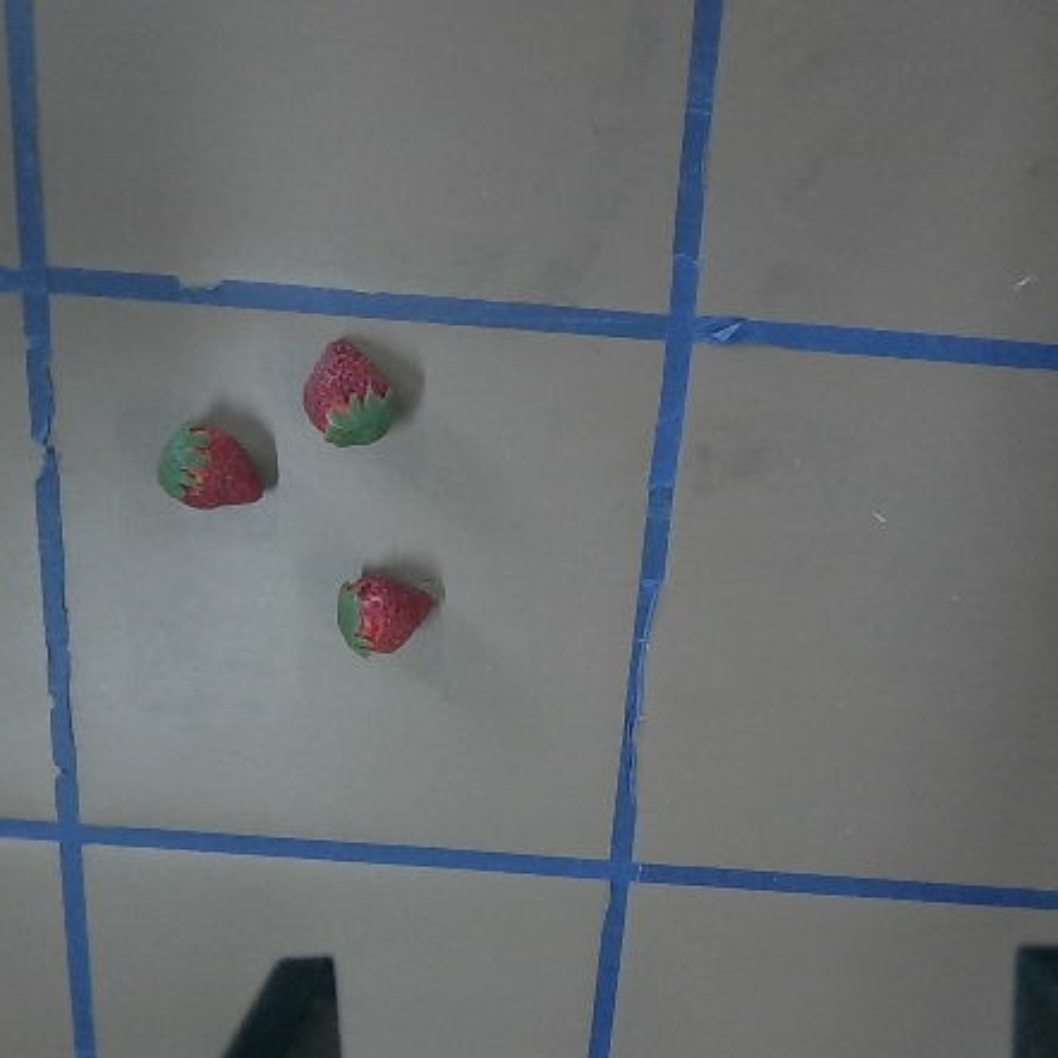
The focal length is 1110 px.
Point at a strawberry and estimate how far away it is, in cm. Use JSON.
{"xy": [350, 405], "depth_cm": 40.1}
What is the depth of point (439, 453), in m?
0.44
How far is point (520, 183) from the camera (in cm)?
40.5
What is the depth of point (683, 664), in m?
0.46
